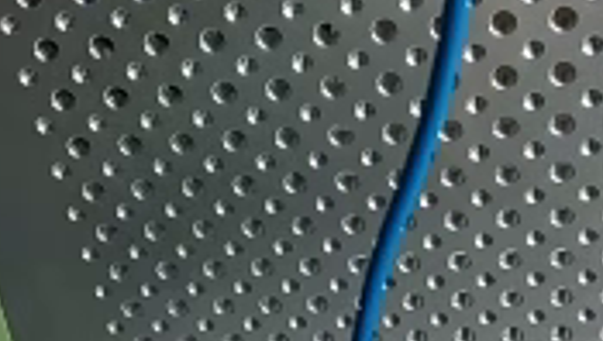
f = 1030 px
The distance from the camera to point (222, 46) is 15 in.
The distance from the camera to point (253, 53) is 14 in.
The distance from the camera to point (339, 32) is 14 in.
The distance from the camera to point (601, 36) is 14 in.
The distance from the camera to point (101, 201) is 16 in.
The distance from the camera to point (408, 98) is 15 in.
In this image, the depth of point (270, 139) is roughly 15 in.
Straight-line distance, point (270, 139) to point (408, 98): 2 in.
